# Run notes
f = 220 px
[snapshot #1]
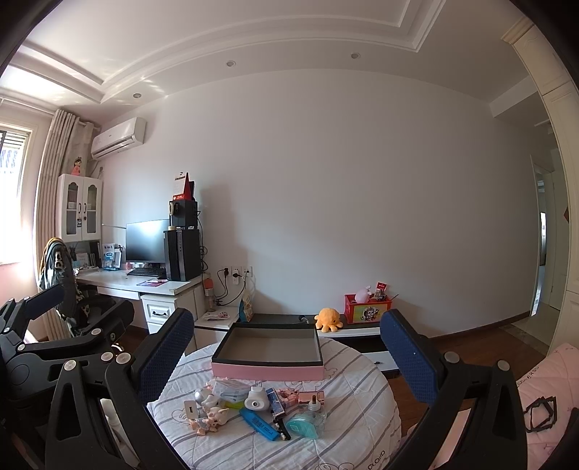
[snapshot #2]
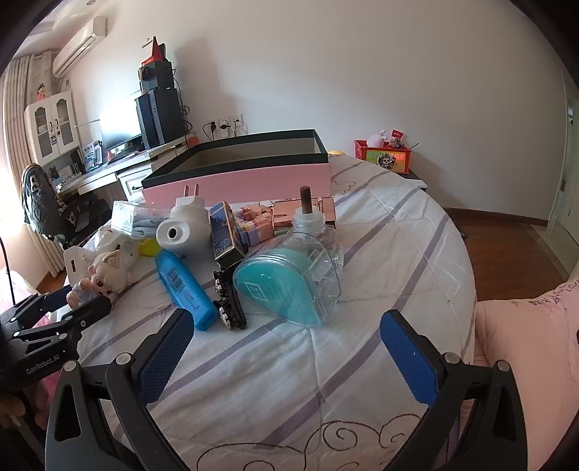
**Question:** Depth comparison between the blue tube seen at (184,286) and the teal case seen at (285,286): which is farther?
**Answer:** The blue tube, it's more distant.

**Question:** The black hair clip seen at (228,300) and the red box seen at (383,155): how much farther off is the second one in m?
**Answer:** Close to 0.98 meters.

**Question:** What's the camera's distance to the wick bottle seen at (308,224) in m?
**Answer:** 0.15 meters.

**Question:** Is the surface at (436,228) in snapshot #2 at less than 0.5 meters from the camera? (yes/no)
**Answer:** Yes.

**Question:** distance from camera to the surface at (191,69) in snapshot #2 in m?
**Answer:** About 1.05 meters.

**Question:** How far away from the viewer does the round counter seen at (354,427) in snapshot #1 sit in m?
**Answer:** Its depth is about 0.30 meters.

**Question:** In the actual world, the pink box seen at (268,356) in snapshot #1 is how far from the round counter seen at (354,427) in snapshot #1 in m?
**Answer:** approx 0.34 meters

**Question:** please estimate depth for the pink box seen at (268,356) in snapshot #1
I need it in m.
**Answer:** Close to 0.59 meters.

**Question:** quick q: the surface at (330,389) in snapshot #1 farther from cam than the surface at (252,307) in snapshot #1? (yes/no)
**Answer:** No.

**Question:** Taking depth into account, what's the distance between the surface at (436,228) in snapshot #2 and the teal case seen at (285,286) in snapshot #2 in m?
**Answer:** They're about 0.18 meters apart.

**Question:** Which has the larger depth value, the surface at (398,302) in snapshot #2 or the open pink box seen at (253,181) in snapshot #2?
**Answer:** the open pink box seen at (253,181) in snapshot #2

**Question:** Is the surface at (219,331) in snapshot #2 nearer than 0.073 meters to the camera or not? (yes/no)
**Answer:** No.

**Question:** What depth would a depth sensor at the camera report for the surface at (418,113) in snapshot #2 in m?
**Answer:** I'd estimate 1.09 meters.

